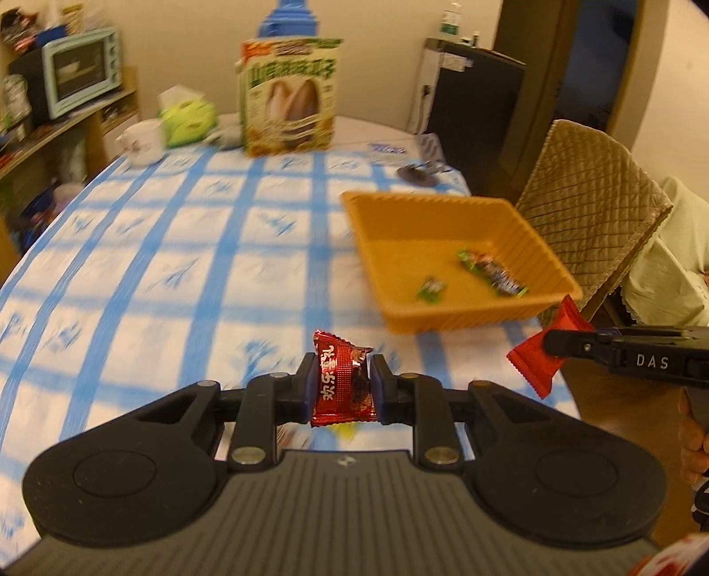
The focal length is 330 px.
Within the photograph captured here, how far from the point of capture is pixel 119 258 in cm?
38.3

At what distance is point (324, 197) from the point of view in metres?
0.545

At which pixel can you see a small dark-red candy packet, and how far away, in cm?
(342, 382), 14.4 cm

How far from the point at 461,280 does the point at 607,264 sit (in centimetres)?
50.4

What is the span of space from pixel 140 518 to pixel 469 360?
347 millimetres

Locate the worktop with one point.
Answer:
(133, 275)

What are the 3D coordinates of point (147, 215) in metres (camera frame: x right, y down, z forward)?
(-0.321, -0.105, 0.460)

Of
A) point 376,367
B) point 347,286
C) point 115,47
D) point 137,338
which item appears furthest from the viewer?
point 115,47

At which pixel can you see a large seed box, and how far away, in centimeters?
(290, 95), 57.2 centimeters

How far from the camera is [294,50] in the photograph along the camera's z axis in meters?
0.506

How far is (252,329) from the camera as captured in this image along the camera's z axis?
33.4cm

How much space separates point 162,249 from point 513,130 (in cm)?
303.7

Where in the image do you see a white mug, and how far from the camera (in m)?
[142,142], 0.547 m

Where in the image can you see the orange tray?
[443,317]

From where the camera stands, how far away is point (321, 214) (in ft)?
1.657

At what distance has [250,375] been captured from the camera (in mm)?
294

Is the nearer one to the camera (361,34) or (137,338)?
(137,338)

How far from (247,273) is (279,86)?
39.4 cm

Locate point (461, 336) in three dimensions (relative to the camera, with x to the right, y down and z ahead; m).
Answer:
(0.133, 0.065, 0.359)

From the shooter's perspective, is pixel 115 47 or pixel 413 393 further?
pixel 115 47

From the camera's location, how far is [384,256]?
0.445 meters

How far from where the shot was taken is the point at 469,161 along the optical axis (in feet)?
3.478
